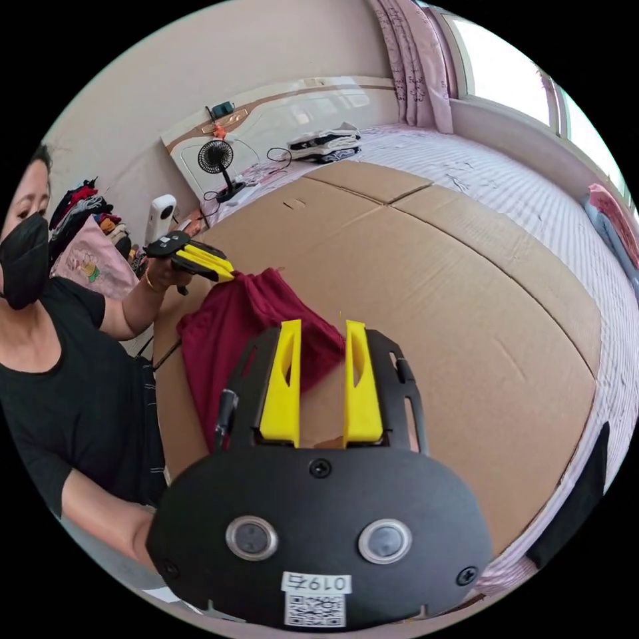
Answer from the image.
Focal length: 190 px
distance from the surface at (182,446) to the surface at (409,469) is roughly 18 inches
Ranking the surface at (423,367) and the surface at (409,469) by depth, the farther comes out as the surface at (423,367).
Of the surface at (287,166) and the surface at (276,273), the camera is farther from the surface at (287,166).
